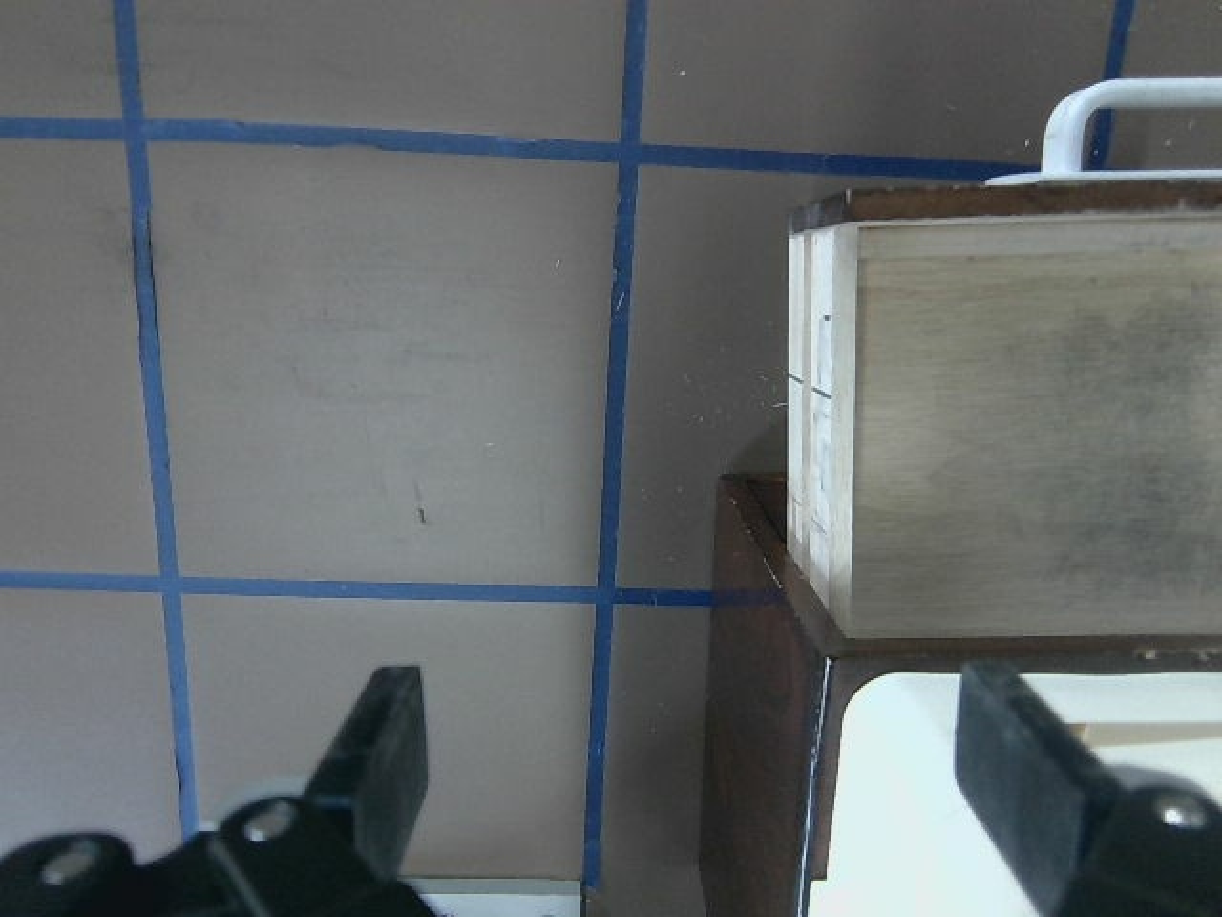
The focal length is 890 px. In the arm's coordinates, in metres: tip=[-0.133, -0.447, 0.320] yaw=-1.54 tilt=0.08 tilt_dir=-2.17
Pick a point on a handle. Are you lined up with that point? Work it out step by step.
Handle: at (1165, 90)
Spot straight below the gripper: (620, 377)
Offset right in the picture: about 0.178 m
Offset up in the picture: about 0.119 m
Picture right, in the arm's axes = (cos(yaw), sin(yaw)) = (cos(-1.54), sin(-1.54)) = (0.031, -1.000)
Picture up, in the arm's axes = (-sin(yaw), cos(yaw)) = (1.000, 0.031)
Move = offset right * picture right + offset up * picture up = 0.178 * (0.031, -1.000) + 0.119 * (1.000, 0.031) = (0.125, -0.174) m
New position = tip + move = (-0.133, -0.447) + (0.125, -0.174) = (-0.008, -0.621) m
Distance to move = sqrt(0.125^2 + (-0.174)^2) = 0.214 m
Lined up (within 0.02 m)? 0.214 >= 0.02, so no
